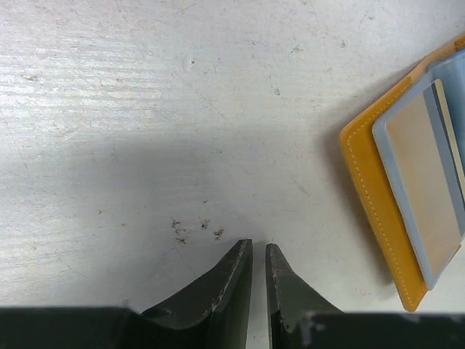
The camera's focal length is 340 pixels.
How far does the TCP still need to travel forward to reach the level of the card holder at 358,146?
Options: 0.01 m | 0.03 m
0.03 m
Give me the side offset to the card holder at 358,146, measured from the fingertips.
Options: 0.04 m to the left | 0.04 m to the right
0.04 m to the right
